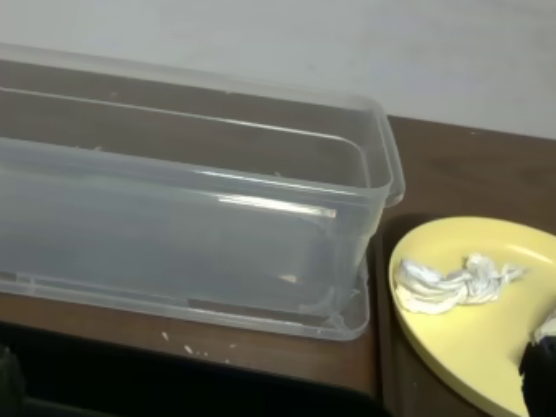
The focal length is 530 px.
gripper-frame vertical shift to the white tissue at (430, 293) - Down by 0.140 m.
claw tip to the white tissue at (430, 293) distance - 0.265 m.
